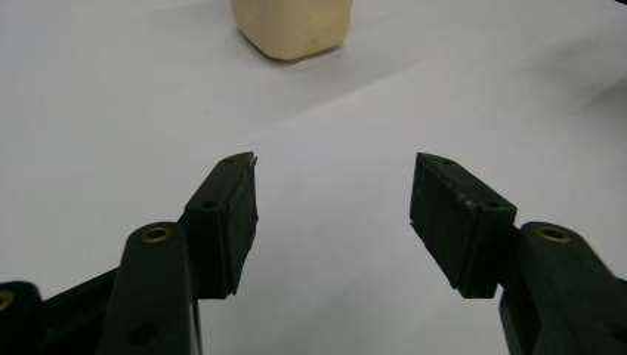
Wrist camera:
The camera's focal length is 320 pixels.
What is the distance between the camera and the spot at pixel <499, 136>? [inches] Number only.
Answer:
9.4
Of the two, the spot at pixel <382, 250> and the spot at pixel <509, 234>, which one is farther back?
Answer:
spot at pixel <382, 250>
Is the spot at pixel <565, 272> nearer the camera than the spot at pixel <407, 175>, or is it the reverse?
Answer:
spot at pixel <565, 272>
